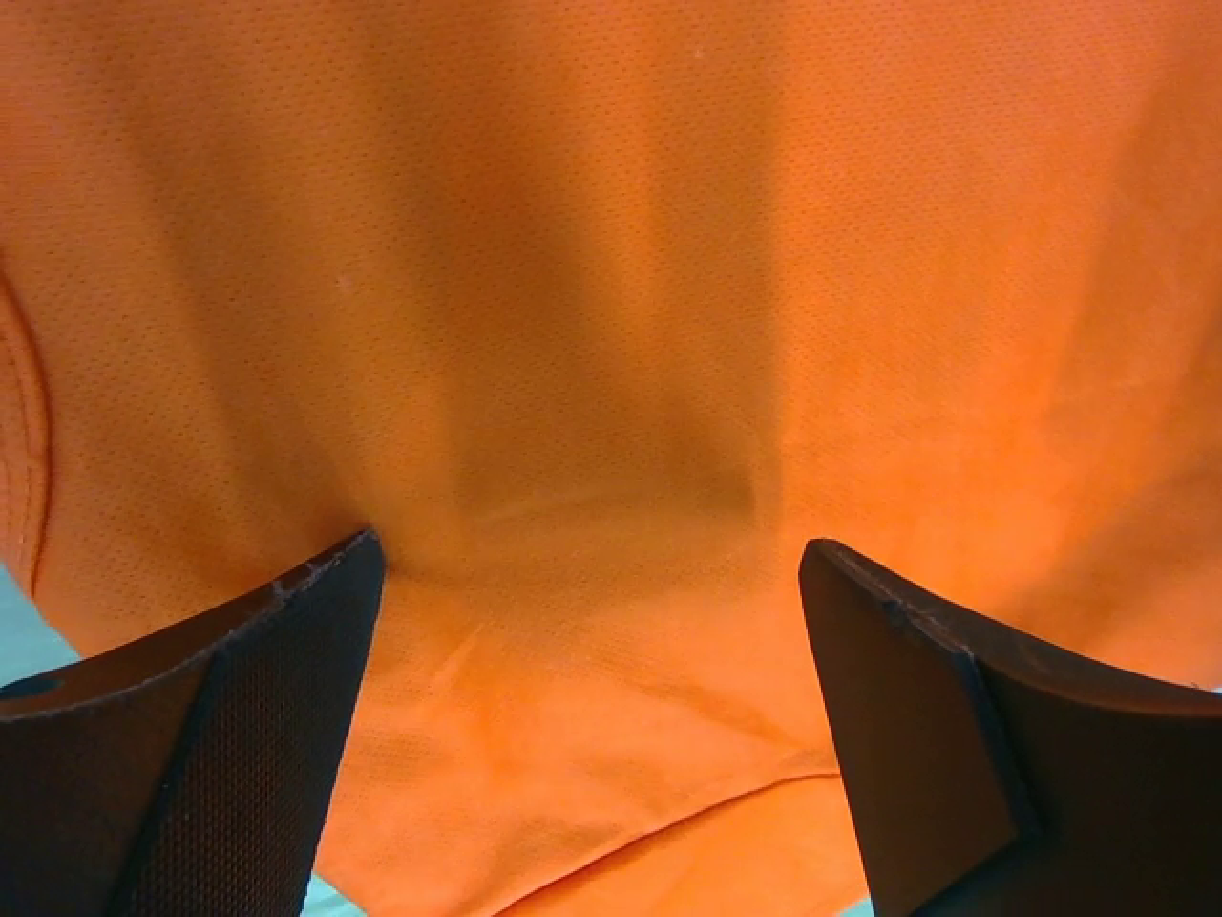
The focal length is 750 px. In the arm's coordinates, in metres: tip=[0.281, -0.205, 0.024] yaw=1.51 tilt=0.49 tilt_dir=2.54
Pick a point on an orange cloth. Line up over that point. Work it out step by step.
Orange cloth: at (608, 300)
Going straight down, the gripper lands at: (581, 523)
Gap right in the picture ~ 0.005 m
Gap up in the picture ~ 0.048 m
Picture right, in the arm's axes = (cos(yaw), sin(yaw)) = (cos(1.51), sin(1.51)) = (0.061, 0.998)
Picture up, in the arm's axes = (-sin(yaw), cos(yaw)) = (-0.998, 0.061)
Move = gap right * picture right + gap up * picture up = 0.005 * (0.061, 0.998) + 0.048 * (-0.998, 0.061) = (-0.048, 0.008) m
Target = tip + move = (0.281, -0.205) + (-0.048, 0.008) = (0.233, -0.197) m
Length of the move = sqrt((-0.048)**2 + 0.008**2) = 0.049 m
Lined up to begin with (within 0.02 m)? 0.049 >= 0.02, so no
